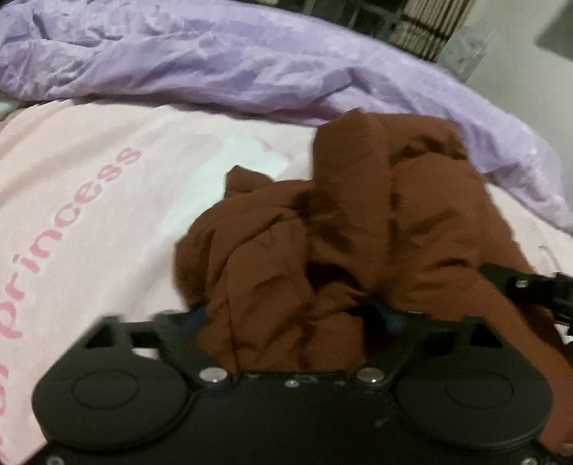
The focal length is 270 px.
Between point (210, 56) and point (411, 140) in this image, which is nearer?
point (411, 140)

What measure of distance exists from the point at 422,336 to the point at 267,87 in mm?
306

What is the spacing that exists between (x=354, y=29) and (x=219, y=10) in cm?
311.1

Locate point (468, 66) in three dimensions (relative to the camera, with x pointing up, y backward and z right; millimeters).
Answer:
(1401, -1556, 1458)

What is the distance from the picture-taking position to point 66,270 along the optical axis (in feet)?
0.42

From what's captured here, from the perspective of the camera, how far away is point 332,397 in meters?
0.05

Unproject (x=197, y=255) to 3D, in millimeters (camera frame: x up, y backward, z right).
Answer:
(-11, -130, -50)

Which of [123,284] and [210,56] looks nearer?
[123,284]

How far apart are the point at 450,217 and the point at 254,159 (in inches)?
6.95

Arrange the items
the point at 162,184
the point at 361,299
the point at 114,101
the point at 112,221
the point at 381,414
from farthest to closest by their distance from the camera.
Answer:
the point at 114,101
the point at 162,184
the point at 112,221
the point at 361,299
the point at 381,414

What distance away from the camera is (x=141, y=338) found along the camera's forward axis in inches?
3.04

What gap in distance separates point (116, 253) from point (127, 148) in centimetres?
11.9

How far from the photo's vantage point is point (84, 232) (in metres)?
0.15

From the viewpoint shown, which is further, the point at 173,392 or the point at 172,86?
the point at 172,86

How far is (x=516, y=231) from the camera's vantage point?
1.075ft

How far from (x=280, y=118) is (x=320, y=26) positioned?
0.39m

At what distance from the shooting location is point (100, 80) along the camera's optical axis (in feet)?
0.76

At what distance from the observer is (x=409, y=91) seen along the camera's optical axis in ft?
1.16

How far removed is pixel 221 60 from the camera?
0.27 meters

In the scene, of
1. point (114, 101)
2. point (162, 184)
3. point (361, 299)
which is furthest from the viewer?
point (114, 101)

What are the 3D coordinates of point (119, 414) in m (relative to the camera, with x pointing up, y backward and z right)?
(-0.039, -0.038, -0.037)

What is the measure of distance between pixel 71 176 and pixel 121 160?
5.1 centimetres

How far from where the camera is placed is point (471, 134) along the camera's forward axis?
14.73 inches
